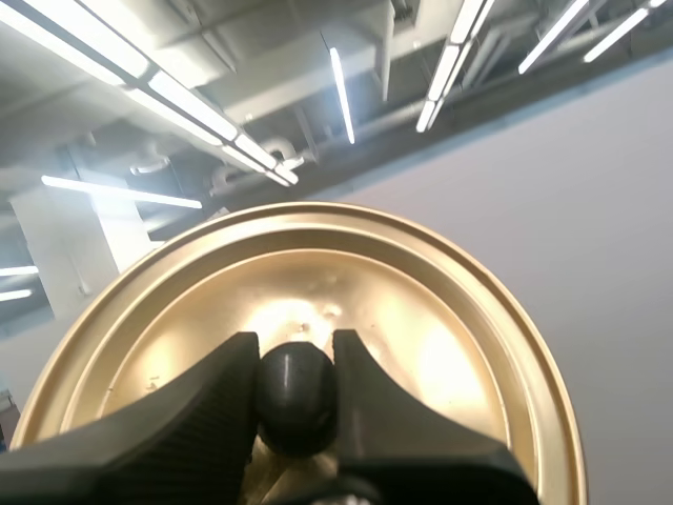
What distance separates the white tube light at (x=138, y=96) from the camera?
2.063m
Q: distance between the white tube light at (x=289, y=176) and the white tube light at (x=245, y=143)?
1.029m
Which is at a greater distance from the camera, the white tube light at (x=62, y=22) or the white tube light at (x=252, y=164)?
The white tube light at (x=252, y=164)
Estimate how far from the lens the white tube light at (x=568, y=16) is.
3.785m
